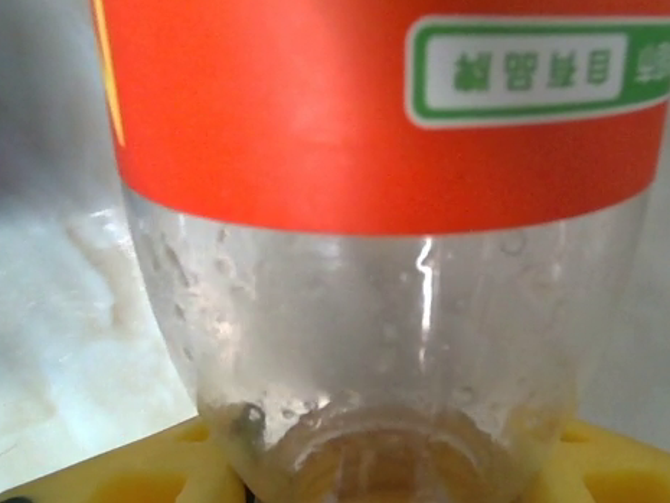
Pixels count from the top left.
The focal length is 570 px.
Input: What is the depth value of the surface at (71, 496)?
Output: 0.068 m
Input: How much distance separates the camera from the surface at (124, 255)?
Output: 0.119 m
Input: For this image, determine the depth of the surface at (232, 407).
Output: 0.069 m
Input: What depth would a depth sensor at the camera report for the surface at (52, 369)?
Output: 0.125 m
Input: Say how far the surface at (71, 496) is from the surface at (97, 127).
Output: 0.071 m
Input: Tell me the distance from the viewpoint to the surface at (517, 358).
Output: 0.061 m
